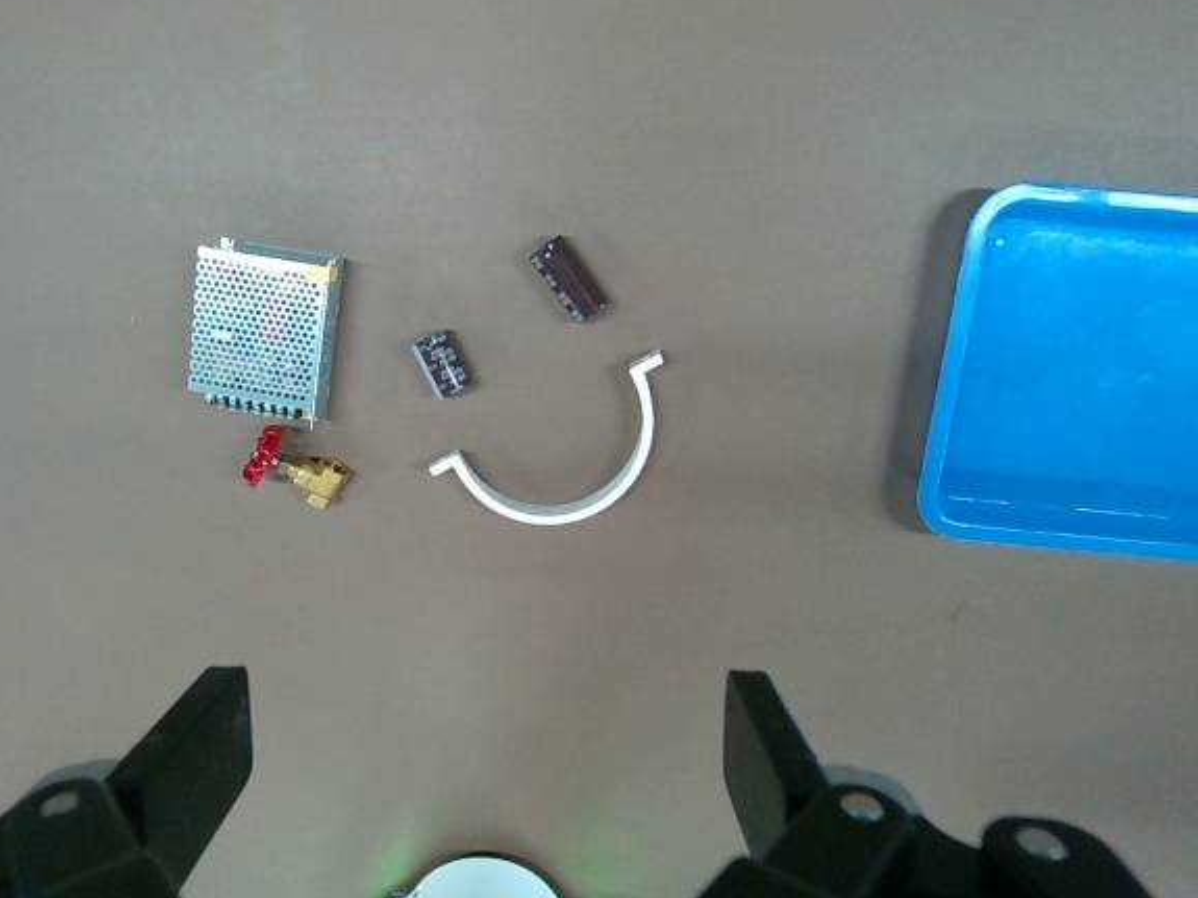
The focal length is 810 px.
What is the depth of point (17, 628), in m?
0.701
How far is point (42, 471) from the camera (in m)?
0.670
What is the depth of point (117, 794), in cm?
11.3
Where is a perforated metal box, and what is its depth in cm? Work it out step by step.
Location: (265, 301)
Endpoints: (253, 410), (272, 247)
Size in the image = sqrt((272 - 253)**2 + (410 - 247)**2) = 164 px
True size ~ 12.4 cm
Depth = focal length * true size / size in the image = 810 * 12.4 / 164 = 61.2 cm
